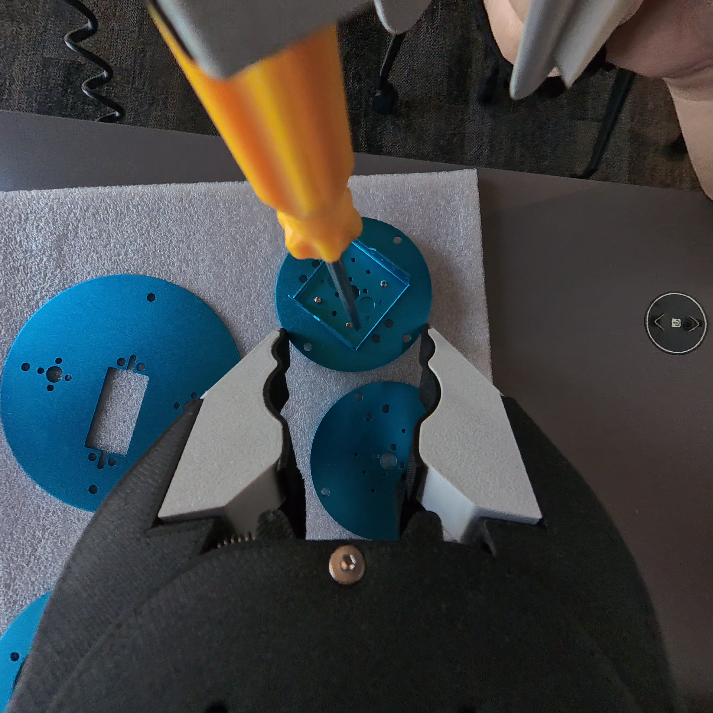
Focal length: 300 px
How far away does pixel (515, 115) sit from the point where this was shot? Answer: 91.2 centimeters
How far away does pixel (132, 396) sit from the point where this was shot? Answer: 15.2 centimeters
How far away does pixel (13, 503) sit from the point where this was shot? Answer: 14.9 centimeters
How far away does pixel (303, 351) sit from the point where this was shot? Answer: 14.2 centimeters
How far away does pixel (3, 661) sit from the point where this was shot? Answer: 14.4 centimeters
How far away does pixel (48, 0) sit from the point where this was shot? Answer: 88.0 centimeters
